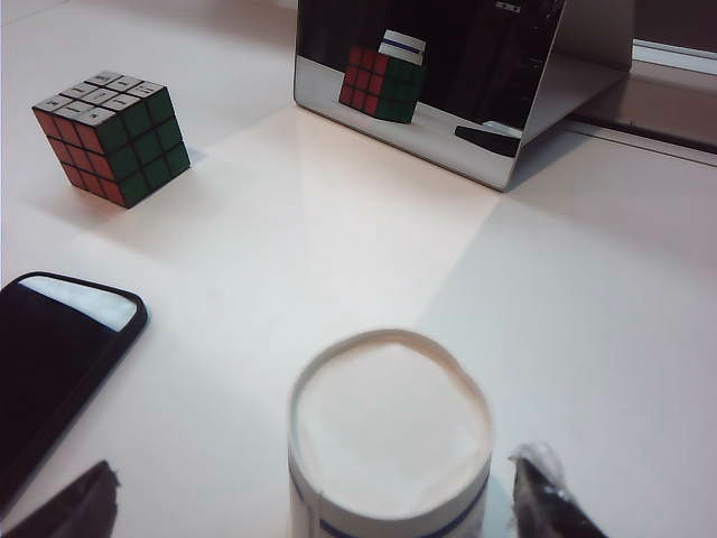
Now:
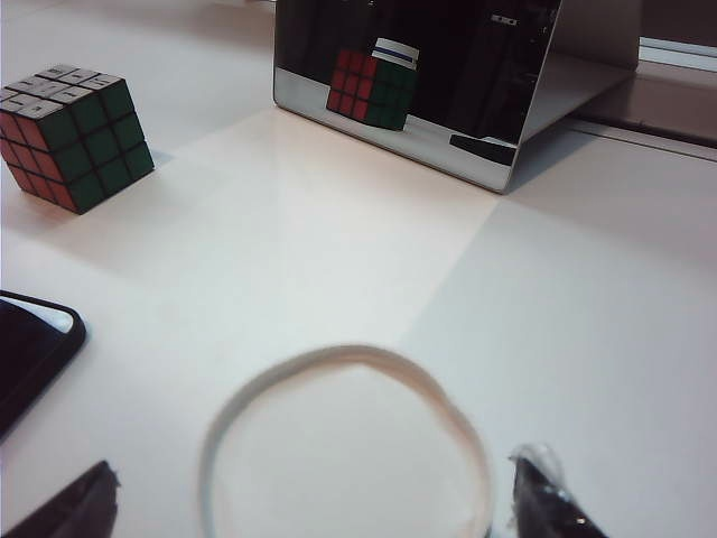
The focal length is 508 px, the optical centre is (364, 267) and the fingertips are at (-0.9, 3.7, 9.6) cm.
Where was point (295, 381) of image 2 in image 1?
[348, 357]
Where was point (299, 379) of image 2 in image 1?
[351, 355]
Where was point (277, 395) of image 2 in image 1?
[335, 368]
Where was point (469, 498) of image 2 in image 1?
[475, 435]
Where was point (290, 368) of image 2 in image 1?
[343, 346]
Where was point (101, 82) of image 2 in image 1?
[146, 90]
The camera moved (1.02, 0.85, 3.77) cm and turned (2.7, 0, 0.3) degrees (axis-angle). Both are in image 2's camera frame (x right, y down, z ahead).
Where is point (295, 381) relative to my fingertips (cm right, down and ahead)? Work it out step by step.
Same point in image 1: (348, 357)
Lens distortion: small
With the camera's turn undone = (348, 357) rotated by (-2.7, 0, -0.3) degrees = (348, 382)
Parallax in x = 348 - 295 = 53 px
Pixels from centre = 348 - 364 = -16 px
Depth = (focal length * move right - pixels from centre * move ahead) / parallax = (508 * 1.02 - (-16) * 3.77) / 53 = (518.16 - (-60.32)) / 53 = 578.48 / 53 = 10.9 cm
Right of the camera = (x - centre x) * depth / focal length = (295 - 364) * 10.9 / 508 = -1.5 cm
Down from the camera = (y - centre y) * depth / focal length = (381 - 267) * 10.9 / 508 = 2.4 cm
Offset = (right, down, depth) - fingertips = (-1.5, 2.4, 10.9) - (-0.9, 3.7, 9.6) = (-0.6, -1.3, 1.3) cm
Between the fingers? no
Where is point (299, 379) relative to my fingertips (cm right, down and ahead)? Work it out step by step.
Same point in image 1: (351, 355)
Lens distortion: small
With the camera's turn undone = (351, 355) rotated by (-2.7, 0, -0.3) degrees = (351, 380)
Parallax in x = 351 - 299 = 52 px
Pixels from centre = 351 - 364 = -13 px
Depth = (focal length * move right - pixels from centre * move ahead) / parallax = (508 * 1.02 - (-13) * 3.77) / 52 = (518.16 - (-49.01)) / 52 = 567.17 / 52 = 10.9 cm
Right of the camera = (x - centre x) * depth / focal length = (299 - 364) * 10.9 / 508 = -1.4 cm
Down from the camera = (y - centre y) * depth / focal length = (379 - 267) * 10.9 / 508 = 2.4 cm
Offset = (right, down, depth) - fingertips = (-1.4, 2.4, 10.9) - (-0.9, 3.7, 9.6) = (-0.5, -1.3, 1.3) cm
Between the fingers? no
